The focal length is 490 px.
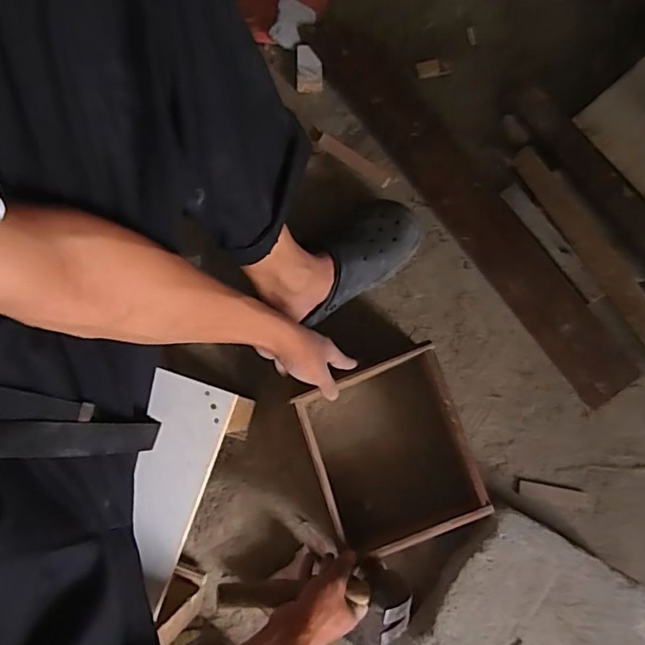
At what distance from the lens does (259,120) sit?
1.471 feet

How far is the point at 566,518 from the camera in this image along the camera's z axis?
663 millimetres

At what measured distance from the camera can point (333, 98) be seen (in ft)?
2.624

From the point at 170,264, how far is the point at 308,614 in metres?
0.360

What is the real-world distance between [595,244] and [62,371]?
68.9 cm

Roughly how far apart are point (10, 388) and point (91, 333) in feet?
0.221

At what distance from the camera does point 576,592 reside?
58.7 cm

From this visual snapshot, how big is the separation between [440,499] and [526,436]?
0.498 feet

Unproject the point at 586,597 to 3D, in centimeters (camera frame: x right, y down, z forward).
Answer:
(31.8, 33.2, 58.5)

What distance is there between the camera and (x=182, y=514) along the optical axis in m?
0.482

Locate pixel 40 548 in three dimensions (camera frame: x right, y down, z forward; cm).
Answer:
(-19.0, 15.3, 33.5)

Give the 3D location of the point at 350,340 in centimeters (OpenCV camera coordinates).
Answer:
(4.2, 2.7, 74.3)

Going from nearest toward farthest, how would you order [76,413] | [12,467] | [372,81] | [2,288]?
[2,288] → [12,467] → [76,413] → [372,81]

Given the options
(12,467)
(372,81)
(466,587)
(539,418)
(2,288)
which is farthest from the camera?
(372,81)

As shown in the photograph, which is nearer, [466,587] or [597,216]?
[466,587]

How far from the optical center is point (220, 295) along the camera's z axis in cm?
41.9

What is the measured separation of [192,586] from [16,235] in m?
0.530

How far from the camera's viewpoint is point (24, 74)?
295 mm

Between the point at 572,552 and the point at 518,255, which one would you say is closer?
the point at 572,552

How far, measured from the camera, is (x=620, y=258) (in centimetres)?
69.4

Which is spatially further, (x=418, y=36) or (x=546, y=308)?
(x=418, y=36)

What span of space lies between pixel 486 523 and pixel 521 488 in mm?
93

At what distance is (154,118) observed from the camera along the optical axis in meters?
0.353
